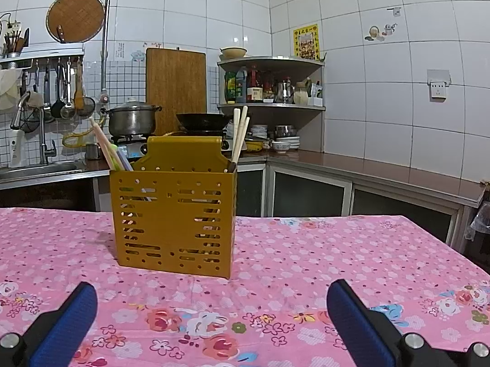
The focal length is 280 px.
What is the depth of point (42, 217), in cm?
52.3
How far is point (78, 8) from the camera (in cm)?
127.1
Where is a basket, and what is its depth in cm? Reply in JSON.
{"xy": [175, 206], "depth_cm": 32.6}
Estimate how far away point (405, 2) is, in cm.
101.5
